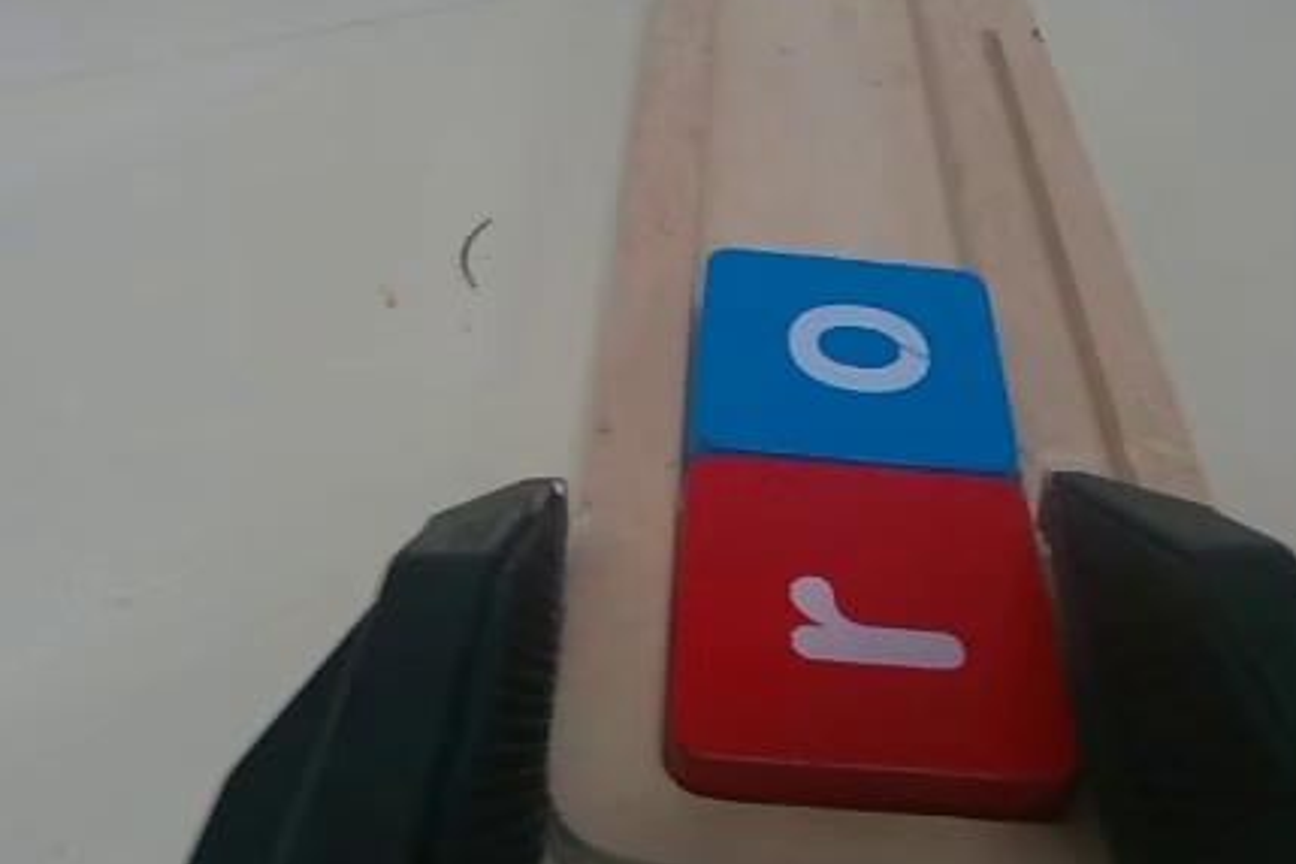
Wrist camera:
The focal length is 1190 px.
the red block @ (865, 623) width, estimated (cm) = 3.2
estimated 3D distance, the wooden tray @ (844, 95) to the red block @ (865, 623) (cm) = 9.9
